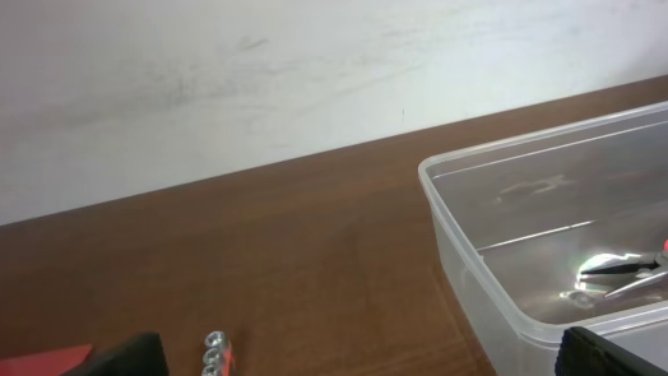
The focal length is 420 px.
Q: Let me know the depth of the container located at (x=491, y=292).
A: That's 0.204 meters.
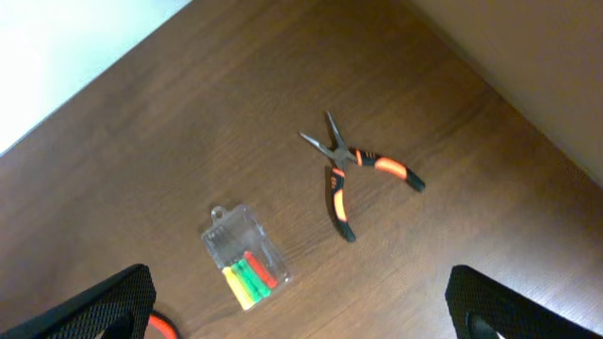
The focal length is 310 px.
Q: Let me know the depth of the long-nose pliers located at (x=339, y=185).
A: That's 0.372 meters.
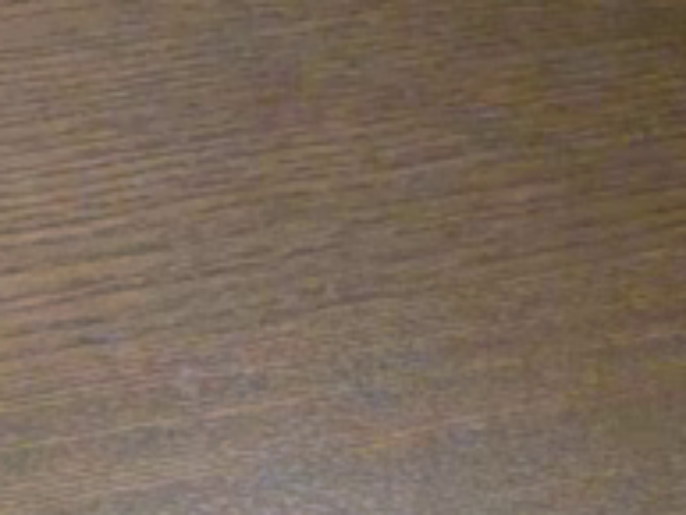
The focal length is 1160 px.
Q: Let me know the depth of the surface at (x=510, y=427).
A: That's 0.308 meters.
